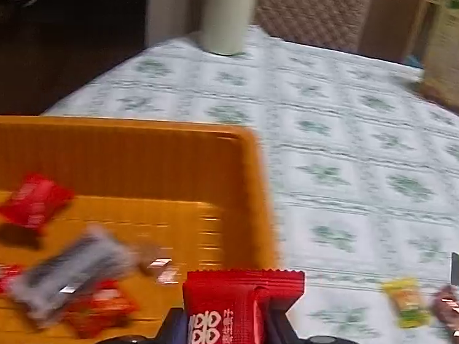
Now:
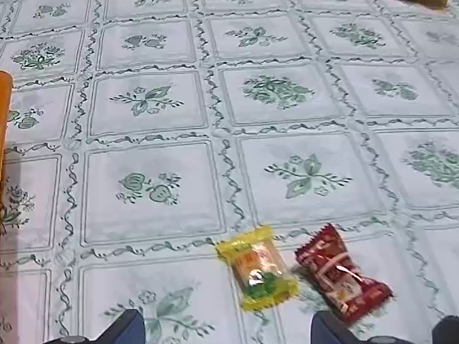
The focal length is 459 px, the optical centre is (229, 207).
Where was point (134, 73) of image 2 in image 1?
[310, 151]
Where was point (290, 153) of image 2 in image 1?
[422, 234]
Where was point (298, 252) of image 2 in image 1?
[431, 296]
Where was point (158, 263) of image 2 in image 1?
[345, 289]
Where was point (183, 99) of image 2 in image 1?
[349, 180]
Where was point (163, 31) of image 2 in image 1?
[326, 122]
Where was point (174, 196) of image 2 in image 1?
[351, 247]
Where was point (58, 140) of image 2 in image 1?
hidden
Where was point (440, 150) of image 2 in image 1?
out of view
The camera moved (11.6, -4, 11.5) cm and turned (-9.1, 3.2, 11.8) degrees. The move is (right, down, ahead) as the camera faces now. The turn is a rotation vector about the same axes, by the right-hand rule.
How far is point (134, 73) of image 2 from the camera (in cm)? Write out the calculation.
Match in image 1: (310, 151)
Lens distortion: too large to triangulate
Depth ~ 35.5 cm
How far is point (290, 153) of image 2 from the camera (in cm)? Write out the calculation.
Match in image 1: (422, 234)
Lens distortion: too large to triangulate
Depth ~ 30.2 cm
